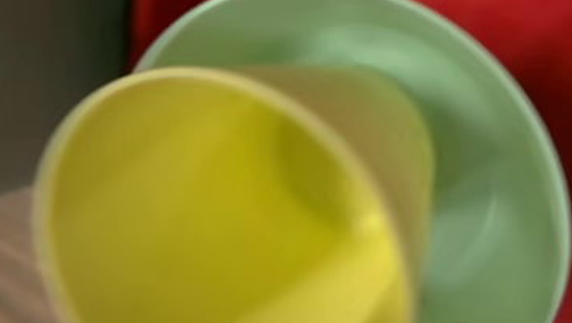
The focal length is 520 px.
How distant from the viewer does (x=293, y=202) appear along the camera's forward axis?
159 millimetres

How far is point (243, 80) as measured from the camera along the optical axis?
79 millimetres

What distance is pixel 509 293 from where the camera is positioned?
135mm

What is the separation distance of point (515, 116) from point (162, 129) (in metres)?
0.089

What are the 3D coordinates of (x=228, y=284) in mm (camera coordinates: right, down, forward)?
(-15, 32, 136)

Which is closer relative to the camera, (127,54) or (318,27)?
(318,27)

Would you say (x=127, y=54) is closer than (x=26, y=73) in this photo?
No

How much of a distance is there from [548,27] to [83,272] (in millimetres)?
130

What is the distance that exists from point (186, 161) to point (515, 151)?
0.289 feet

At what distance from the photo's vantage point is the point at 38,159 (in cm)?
18.3

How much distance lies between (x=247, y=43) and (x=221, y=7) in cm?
1.8

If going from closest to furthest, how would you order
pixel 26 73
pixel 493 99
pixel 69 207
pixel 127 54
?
pixel 69 207, pixel 493 99, pixel 26 73, pixel 127 54

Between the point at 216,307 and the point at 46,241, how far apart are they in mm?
44

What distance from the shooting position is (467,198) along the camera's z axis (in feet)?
0.491

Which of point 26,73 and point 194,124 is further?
point 26,73

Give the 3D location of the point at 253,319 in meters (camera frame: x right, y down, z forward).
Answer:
(-0.008, 0.040, 0.132)

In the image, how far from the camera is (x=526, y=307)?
0.423 ft

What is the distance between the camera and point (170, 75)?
0.279ft

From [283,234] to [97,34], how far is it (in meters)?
0.092

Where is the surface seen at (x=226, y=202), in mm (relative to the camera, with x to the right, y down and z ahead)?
(-16, 11, 143)

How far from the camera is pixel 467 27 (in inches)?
5.61

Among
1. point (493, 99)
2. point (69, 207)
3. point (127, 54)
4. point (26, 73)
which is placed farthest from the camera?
point (127, 54)

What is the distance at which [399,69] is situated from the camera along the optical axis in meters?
0.145
